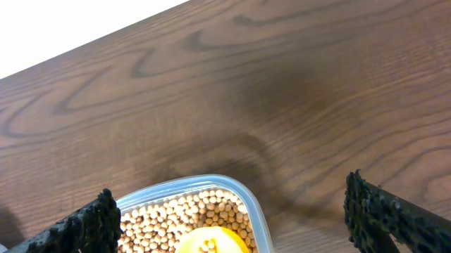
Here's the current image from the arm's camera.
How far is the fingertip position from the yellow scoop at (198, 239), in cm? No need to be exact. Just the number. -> 11
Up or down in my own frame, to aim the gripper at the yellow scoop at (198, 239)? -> down
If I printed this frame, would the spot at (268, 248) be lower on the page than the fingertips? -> yes
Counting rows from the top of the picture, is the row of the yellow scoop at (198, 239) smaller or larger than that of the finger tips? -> larger
